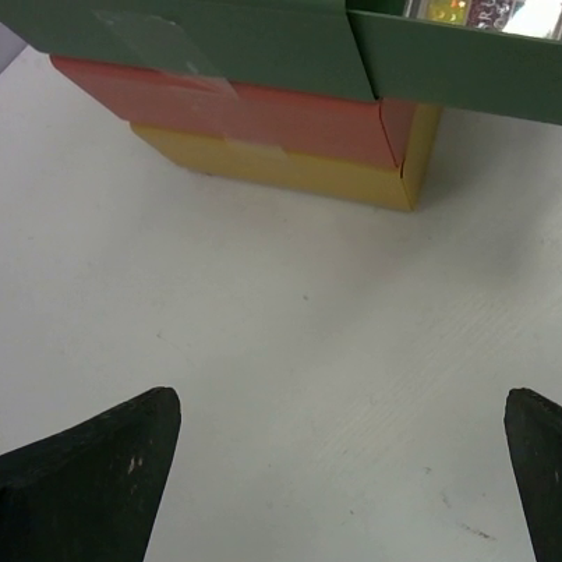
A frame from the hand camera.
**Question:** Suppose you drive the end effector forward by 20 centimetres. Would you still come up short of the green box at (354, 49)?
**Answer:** no

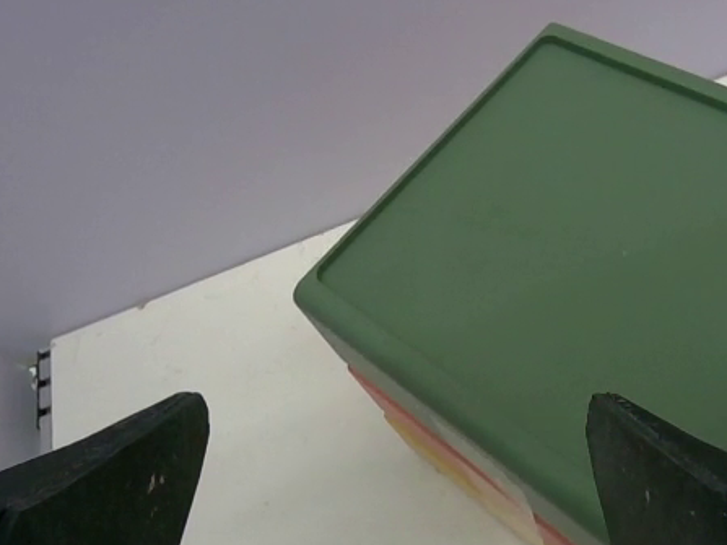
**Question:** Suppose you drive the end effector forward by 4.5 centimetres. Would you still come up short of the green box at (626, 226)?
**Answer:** yes

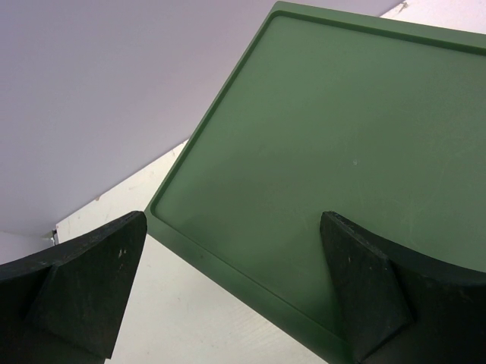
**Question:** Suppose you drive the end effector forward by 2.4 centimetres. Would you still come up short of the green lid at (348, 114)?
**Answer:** yes

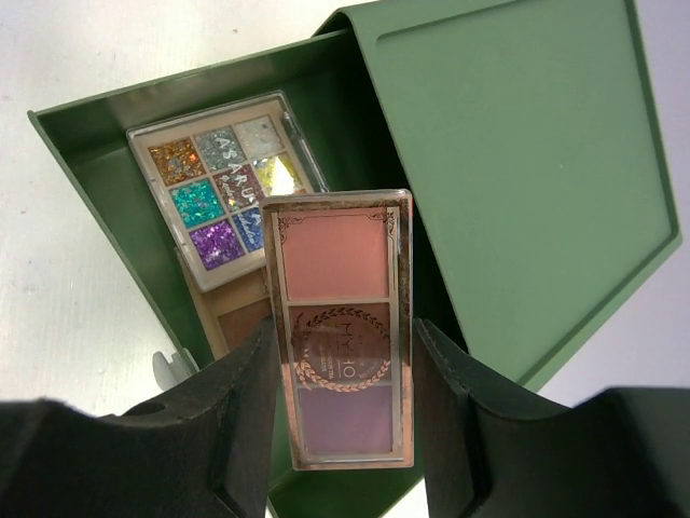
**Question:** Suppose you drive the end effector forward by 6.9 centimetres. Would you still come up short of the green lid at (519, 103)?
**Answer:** yes

